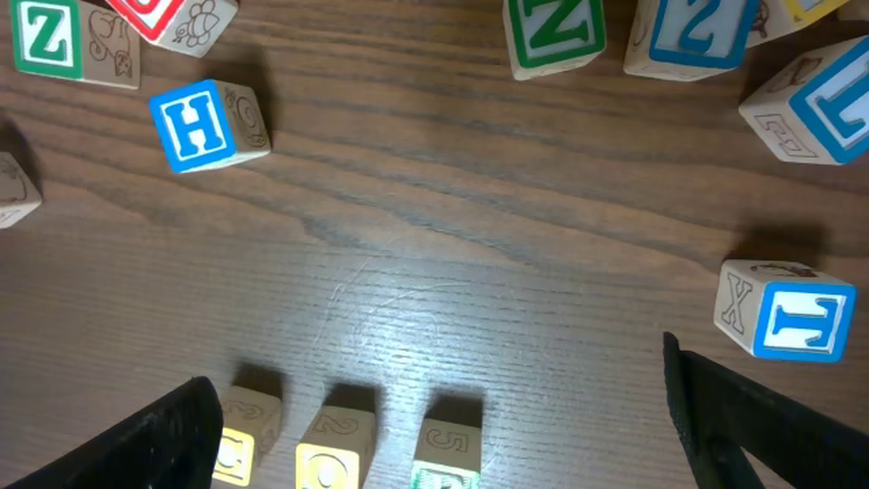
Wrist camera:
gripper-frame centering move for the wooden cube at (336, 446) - left by 4.3 cm / down by 9.6 cm
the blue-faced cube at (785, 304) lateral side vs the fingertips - right
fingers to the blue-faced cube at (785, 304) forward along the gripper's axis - 6.3 cm
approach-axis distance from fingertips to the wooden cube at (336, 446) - 7.1 cm
